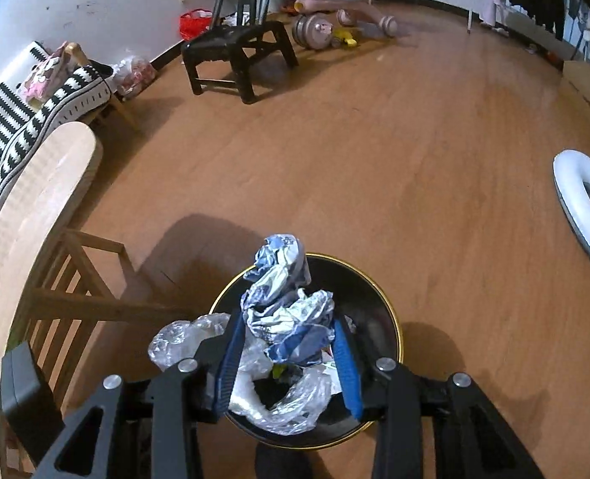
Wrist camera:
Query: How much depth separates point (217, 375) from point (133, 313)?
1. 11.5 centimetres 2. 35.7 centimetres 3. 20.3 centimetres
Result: 2
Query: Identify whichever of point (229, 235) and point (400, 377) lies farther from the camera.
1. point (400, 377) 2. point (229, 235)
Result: 2
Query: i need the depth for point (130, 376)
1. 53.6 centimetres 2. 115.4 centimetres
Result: 1
